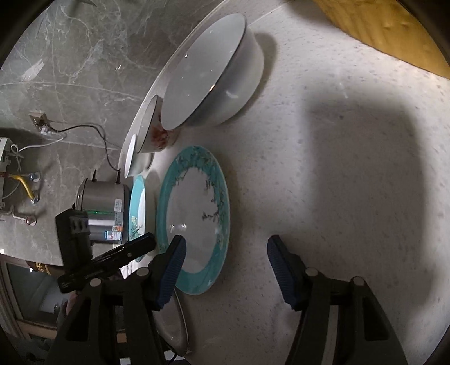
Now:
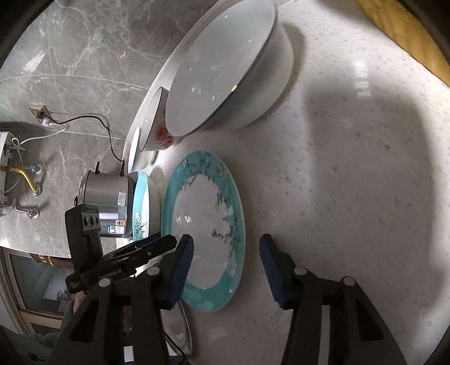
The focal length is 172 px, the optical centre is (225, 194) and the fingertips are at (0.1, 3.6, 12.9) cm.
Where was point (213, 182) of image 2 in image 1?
[202, 170]
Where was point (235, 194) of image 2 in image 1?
[220, 177]
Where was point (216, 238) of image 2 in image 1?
[206, 220]
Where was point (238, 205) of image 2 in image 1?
[223, 186]
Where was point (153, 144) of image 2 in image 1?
[149, 146]
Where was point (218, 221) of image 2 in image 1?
[207, 203]
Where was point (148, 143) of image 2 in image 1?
[144, 145]
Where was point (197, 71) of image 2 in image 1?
[188, 79]
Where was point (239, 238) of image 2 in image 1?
[225, 212]
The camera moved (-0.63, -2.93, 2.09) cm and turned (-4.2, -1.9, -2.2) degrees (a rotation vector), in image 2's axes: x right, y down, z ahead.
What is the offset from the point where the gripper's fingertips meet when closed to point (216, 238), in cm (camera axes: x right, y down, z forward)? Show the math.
Match in image 1: (206, 220)
Lens distortion: small
Corrected for the turn = (206, 220) rotated by (4.2, 1.9, 2.2) degrees = (211, 207)
Disparity in y = 207 - 238 = -31 px
Pixels from centre = 207 - 194 = 13 px
Depth = (focal length × move down - pixels from centre × move ahead) / disparity = (172 × (-2.93) - 13 × 2.09) / (-31) = (-503.96 - 27.17) / (-31) = -531.13 / (-31) = 17.1 cm
Right of the camera = (x - centre x) × depth / focal length = (216 - 225) × 17.1 / 172 = -0.9 cm
Down from the camera = (y - centre y) × depth / focal length = (238 - 194) × 17.1 / 172 = 4.4 cm
Offset = (right, down, depth) - fingertips = (-0.9, 4.4, 17.1) - (0.1, 3.6, 12.9) = (-1.0, 0.8, 4.2) cm
Between the fingers? no
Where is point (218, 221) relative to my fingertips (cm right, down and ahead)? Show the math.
Match in image 1: (207, 203)
Lens distortion: small
Corrected for the turn = (207, 203) rotated by (4.2, 1.9, 2.2) degrees = (213, 190)
Disparity in y = 190 - 221 = -31 px
Pixels from centre = 190 - 194 = -4 px
Depth = (focal length × move down - pixels from centre × move ahead) / disparity = (172 × (-2.93) - (-4) × 2.09) / (-31) = (-503.96 - (-8.36)) / (-31) = -495.6 / (-31) = 16.0 cm
Right of the camera = (x - centre x) × depth / focal length = (218 - 225) × 16.0 / 172 = -0.7 cm
Down from the camera = (y - centre y) × depth / focal length = (221 - 194) × 16.0 / 172 = 2.5 cm
Offset = (right, down, depth) - fingertips = (-0.7, 2.5, 16.0) - (0.1, 3.6, 12.9) = (-0.8, -1.1, 3.1) cm
Between the fingers? no
